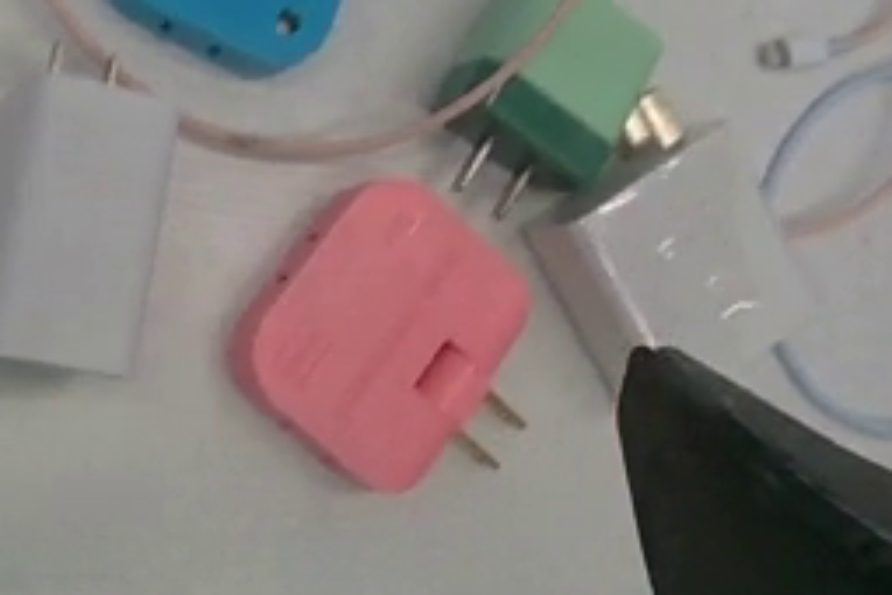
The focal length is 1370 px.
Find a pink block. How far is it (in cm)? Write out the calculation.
Position in the image: (383, 330)
Endpoints: (298, 437), (471, 225)
Span in the image = √((471 − 298)² + (437 − 225)²) = 274 px
Real span ≈ 6.6 cm
Depth = focal length × real span / span in the image = 1370 × 6.6 / 274 = 33.0 cm
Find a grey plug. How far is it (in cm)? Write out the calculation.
Position in the image: (61, 225)
Endpoints: (35, 364), (87, 78)
Span in the image = √((87 − 35)² + (364 − 78)²) = 291 px
Real span ≈ 5.5 cm
Depth = focal length × real span / span in the image = 1370 × 5.5 / 291 = 25.9 cm
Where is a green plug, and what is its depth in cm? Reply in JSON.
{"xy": [550, 75], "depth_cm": 33.1}
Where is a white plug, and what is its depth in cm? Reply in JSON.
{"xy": [669, 278], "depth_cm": 33.4}
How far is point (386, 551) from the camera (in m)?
0.33
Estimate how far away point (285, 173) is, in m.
0.33
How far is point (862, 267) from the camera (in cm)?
39.3
